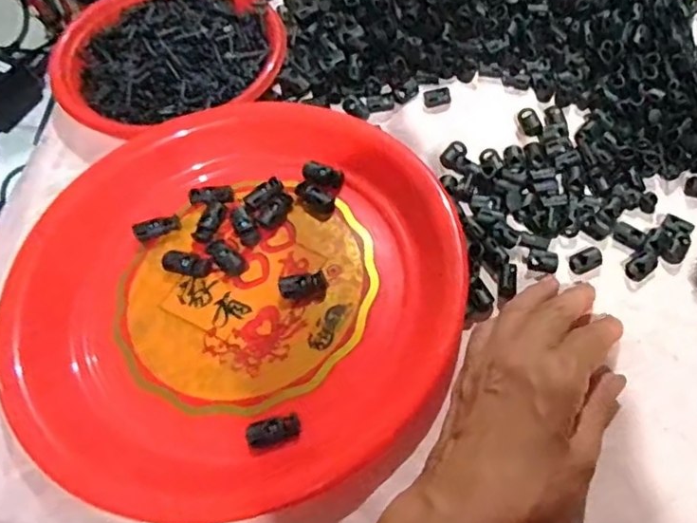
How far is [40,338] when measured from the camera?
1.180 feet

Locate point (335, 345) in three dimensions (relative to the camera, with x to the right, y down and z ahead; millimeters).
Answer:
(-5, 50, 348)

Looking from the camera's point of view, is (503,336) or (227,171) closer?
(503,336)

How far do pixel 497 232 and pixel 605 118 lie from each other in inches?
4.94

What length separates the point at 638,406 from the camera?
0.976 ft

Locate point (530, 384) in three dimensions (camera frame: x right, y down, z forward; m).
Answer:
(0.085, 0.058, 0.255)

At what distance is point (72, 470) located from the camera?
0.320 m

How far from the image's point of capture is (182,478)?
1.031ft

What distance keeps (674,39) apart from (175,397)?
422 mm

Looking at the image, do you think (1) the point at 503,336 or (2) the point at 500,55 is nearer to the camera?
(1) the point at 503,336

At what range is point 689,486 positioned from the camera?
274 mm

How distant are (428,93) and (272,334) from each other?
20.5 cm

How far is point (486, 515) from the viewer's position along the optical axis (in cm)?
24.4

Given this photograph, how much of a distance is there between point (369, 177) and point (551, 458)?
22.2 cm

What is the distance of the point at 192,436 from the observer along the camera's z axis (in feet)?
1.085

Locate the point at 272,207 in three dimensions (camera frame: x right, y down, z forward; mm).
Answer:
(-46, -35, 388)

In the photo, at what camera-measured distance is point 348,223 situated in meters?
0.387

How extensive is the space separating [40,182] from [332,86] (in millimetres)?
212

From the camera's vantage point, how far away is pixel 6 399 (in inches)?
13.41

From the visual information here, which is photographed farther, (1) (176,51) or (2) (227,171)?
(1) (176,51)

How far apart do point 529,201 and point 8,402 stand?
31.6 centimetres

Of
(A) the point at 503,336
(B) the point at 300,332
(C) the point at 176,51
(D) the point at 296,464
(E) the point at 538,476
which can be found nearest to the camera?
(E) the point at 538,476

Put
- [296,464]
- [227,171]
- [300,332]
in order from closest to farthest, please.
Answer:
[296,464] < [300,332] < [227,171]
